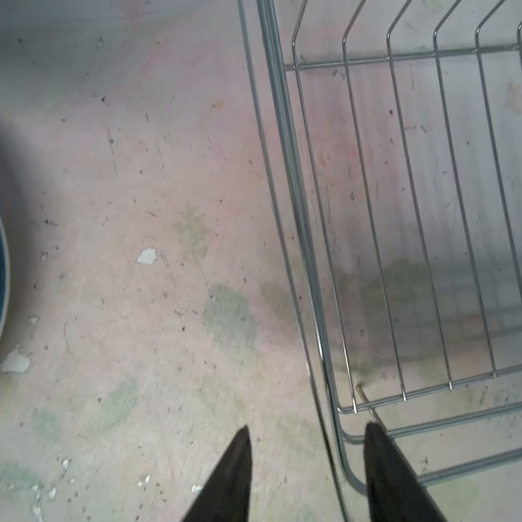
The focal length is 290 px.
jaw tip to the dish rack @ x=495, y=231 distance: 7.9 inches
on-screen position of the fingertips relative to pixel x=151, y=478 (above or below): above
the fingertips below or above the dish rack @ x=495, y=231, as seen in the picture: below
